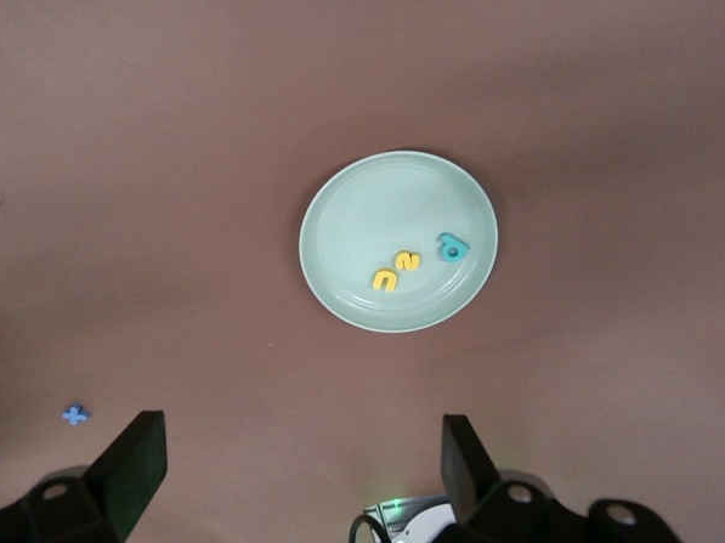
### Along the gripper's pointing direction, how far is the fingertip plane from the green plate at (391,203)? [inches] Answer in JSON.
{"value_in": 12.4}

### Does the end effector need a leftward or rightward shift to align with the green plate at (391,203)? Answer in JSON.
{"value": "right"}

